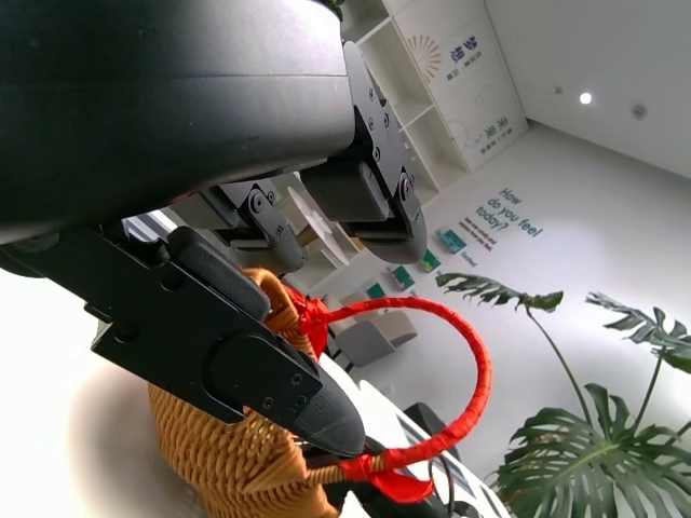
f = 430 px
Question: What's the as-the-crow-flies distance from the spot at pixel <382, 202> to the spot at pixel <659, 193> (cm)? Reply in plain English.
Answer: Roughly 342 centimeters in a straight line.

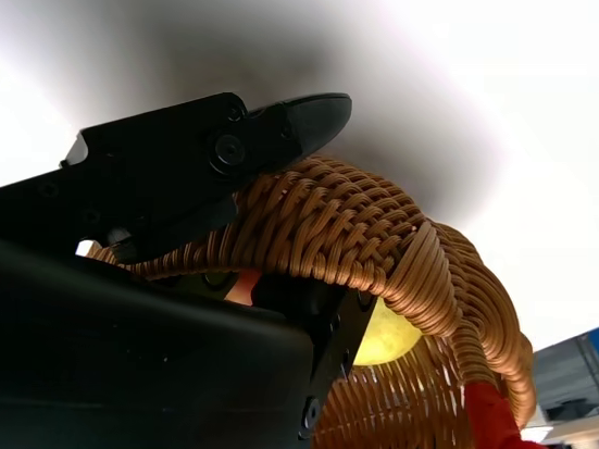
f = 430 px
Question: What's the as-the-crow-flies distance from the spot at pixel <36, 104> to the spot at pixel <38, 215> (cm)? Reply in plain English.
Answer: Roughly 12 centimeters in a straight line.

